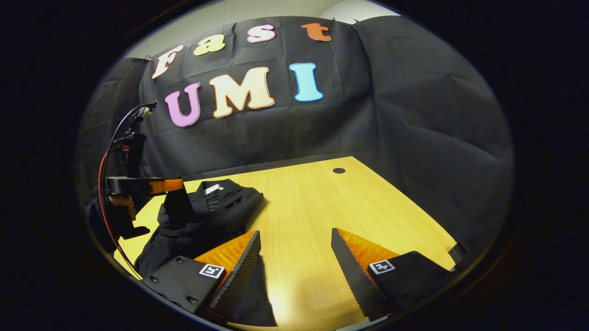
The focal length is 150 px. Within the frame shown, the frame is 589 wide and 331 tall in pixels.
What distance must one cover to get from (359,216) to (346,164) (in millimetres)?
391

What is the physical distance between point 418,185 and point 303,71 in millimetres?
990

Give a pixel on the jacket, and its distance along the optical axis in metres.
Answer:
[221,214], 0.365 metres

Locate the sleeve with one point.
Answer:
(174, 231)

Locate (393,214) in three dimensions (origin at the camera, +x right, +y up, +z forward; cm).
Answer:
(27.5, -10.4, 33.3)

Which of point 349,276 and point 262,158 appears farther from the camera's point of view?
point 262,158

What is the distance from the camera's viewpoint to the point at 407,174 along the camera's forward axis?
722 mm

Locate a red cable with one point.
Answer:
[100,193]

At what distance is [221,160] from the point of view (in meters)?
0.855

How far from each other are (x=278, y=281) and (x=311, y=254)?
3.66 inches

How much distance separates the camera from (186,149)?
776 millimetres

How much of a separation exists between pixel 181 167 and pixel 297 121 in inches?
32.42

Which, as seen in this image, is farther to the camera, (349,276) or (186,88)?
(186,88)

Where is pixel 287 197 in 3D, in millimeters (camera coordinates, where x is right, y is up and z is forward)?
(-11, -64, 488)

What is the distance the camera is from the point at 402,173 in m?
0.763

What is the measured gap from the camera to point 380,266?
0.210 feet

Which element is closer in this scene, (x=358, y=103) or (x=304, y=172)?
(x=304, y=172)

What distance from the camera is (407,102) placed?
53.7 cm

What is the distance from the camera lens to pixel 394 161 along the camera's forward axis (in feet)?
2.638

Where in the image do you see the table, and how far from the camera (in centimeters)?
(322,207), 41.8 centimeters

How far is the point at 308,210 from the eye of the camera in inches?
16.22
